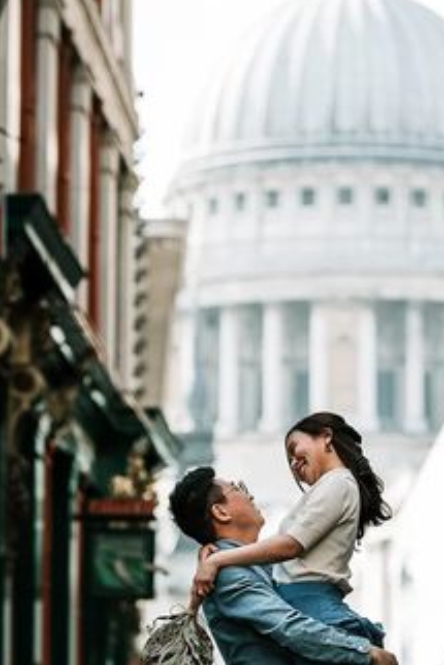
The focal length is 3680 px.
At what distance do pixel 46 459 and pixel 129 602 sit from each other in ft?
25.2

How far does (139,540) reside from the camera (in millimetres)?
38332

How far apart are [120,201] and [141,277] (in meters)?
5.58

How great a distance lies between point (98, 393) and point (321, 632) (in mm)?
28153

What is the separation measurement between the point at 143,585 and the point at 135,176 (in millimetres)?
8894

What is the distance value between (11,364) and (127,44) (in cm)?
1621

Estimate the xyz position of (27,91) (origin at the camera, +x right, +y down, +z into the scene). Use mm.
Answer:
(-1837, -2276, 34857)

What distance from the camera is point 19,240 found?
30.1 m

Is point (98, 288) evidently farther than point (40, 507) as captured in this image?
Yes

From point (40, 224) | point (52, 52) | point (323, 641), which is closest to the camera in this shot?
point (323, 641)

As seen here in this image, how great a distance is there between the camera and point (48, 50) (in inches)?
1408

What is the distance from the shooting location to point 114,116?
4360 cm

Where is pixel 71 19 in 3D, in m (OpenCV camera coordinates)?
(-1.55, -3.22, 37.93)

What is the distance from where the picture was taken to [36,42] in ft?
116

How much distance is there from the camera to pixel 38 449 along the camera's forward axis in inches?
1317

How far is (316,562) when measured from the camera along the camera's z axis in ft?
36.1

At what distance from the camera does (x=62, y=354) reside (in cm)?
3434

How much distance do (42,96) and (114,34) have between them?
8499 millimetres

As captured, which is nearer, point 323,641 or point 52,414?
point 323,641

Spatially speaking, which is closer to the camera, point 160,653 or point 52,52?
point 160,653

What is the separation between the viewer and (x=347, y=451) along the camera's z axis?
11.2 metres

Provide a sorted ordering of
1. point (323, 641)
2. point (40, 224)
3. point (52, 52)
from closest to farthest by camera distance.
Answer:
point (323, 641), point (40, 224), point (52, 52)

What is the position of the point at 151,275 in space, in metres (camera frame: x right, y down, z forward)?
(-1.15, -0.93, 60.39)
